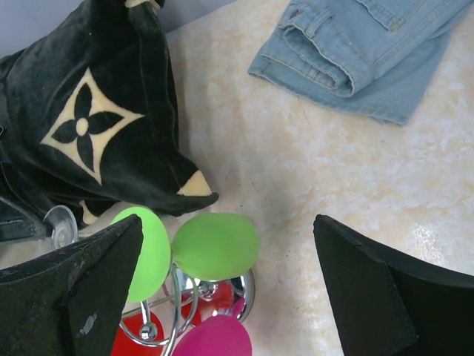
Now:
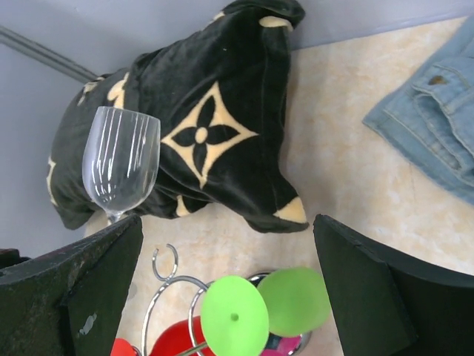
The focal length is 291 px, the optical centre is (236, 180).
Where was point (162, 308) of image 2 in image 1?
hidden
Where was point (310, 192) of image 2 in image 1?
[220, 152]
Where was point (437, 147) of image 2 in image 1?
[313, 73]
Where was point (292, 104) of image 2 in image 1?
[184, 77]
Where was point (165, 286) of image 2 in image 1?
hidden
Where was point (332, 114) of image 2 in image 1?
[222, 75]
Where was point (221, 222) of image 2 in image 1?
hidden
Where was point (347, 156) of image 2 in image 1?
[244, 108]
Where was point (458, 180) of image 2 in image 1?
[338, 97]
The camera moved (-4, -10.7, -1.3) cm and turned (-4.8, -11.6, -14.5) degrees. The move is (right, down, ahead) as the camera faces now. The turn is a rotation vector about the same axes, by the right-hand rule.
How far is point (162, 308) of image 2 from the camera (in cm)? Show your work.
Same point in image 1: hidden, so can't triangulate
Depth ≈ 64.9 cm
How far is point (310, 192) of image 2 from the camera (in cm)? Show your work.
Same point in image 1: (220, 152)
Lens distortion: small
Without the rotation = (220, 152) rotated by (4.8, 11.6, 14.5) degrees = (290, 131)
Disparity in y = 131 − 192 = -61 px
Pixels from centre = 131 − 180 = -49 px
Depth = (focal length × move down − pixels from centre × move ahead) ÷ disparity = (291 × (-10.7) − (-49) × (-1.3)) ÷ (-61) = (-3113.7 − 63.7) ÷ (-61) = -3177.4 ÷ (-61) = 52.1 cm
